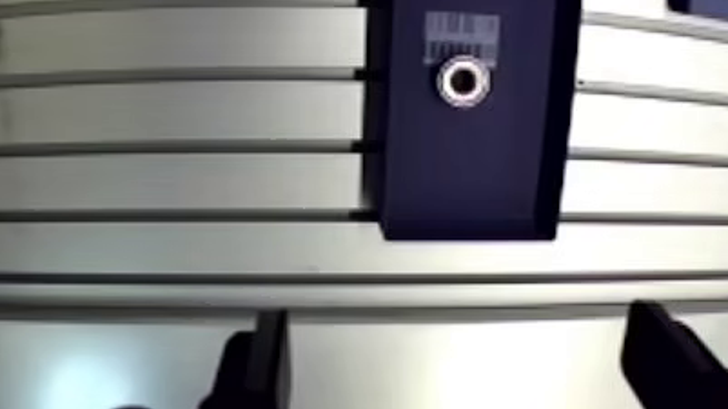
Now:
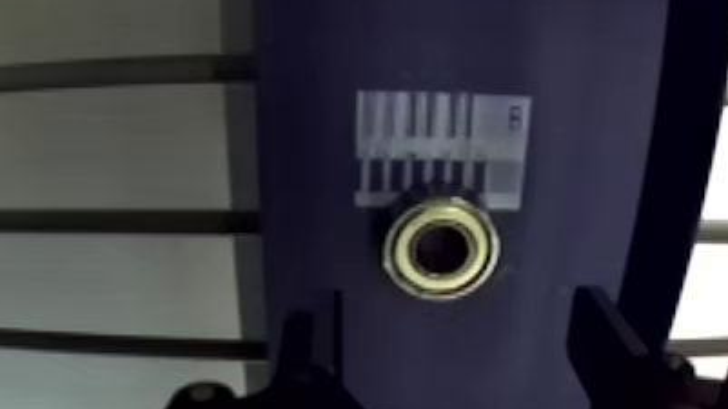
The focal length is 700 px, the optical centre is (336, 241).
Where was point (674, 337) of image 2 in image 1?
[571, 143]
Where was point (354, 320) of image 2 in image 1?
[421, 122]
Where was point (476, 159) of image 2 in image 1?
[476, 43]
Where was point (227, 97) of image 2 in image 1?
[368, 14]
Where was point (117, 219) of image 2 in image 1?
[304, 73]
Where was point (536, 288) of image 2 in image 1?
[505, 108]
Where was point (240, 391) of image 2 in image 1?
[357, 171]
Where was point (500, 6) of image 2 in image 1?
out of view
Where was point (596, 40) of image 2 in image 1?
out of view
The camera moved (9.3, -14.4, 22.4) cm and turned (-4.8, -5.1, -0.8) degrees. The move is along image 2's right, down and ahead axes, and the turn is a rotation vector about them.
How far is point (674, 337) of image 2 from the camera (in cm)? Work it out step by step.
Same point in image 1: (571, 143)
Lens distortion: too large to triangulate
Estimated depth ≈ 23.9 cm
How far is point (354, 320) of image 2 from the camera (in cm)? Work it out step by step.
Same point in image 1: (421, 122)
Lens distortion: small
Corrected for the turn = (421, 122) rotated by (4.8, 5.1, 0.8) degrees = (489, 60)
Parallax in y = 60 − 320 = -260 px
Pixels from centre = 60 − 241 = -181 px
Depth = (focal length × move down − pixels from centre × move ahead) / parallax = (700 × (-14.4) − (-181) × 22.4) / (-260) = (-10080 − (-4054.4)) / (-260) = -6025.6 / (-260) = 23.2 cm
